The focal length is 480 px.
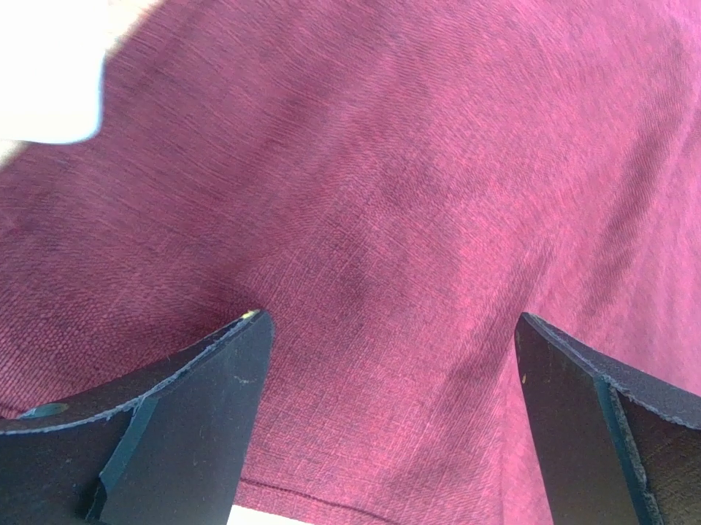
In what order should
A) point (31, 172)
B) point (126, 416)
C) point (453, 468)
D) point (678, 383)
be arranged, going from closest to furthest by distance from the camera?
point (126, 416)
point (31, 172)
point (453, 468)
point (678, 383)

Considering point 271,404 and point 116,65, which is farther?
point 271,404

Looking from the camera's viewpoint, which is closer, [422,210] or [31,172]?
[31,172]

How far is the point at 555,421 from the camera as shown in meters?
0.107

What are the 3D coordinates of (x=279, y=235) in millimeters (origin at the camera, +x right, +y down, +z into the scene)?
(-22, -9, 155)

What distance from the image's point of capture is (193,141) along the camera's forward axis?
14.0cm

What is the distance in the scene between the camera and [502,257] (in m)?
0.204

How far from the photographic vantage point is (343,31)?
6.19 inches

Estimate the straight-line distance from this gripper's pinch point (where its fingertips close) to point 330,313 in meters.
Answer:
0.028

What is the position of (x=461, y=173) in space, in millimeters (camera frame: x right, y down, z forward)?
(45, -36, 188)

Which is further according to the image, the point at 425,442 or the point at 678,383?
the point at 678,383

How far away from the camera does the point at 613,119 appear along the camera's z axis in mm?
230

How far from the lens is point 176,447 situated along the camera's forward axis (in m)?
0.089

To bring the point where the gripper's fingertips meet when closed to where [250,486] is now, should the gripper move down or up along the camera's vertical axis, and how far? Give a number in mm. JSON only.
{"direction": "down", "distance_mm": 55}

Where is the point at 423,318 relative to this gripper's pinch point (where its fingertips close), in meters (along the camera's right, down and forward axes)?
(0.016, 0.002, 0.039)

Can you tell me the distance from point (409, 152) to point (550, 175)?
8.1 centimetres

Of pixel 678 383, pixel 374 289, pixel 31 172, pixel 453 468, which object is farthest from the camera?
pixel 678 383

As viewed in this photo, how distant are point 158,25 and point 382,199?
3.35 inches

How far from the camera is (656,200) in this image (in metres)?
0.257

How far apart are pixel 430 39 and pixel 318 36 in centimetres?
4.6

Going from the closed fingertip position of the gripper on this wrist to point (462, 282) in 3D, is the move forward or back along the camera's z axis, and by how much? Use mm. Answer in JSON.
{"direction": "forward", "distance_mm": 47}

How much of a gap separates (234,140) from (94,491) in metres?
0.104

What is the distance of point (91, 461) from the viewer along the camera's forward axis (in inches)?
2.59

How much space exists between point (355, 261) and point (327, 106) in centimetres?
5.3

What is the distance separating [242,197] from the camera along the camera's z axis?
14.8cm

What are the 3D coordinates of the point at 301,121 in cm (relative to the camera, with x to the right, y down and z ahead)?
(-1.5, -4.5, 15.4)

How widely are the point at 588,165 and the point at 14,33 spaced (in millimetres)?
223
